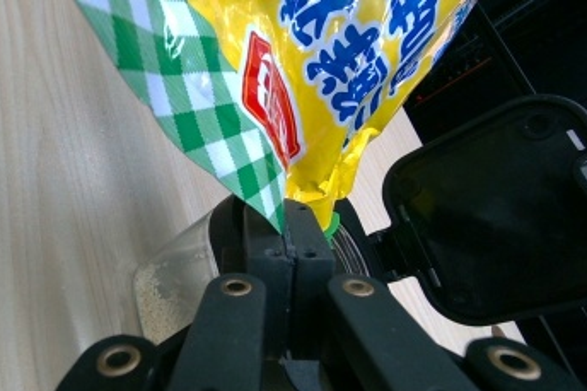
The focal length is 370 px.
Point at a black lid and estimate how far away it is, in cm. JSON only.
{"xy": [494, 192], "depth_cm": 14.0}
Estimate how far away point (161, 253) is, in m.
0.158
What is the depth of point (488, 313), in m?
0.140
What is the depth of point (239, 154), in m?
0.078
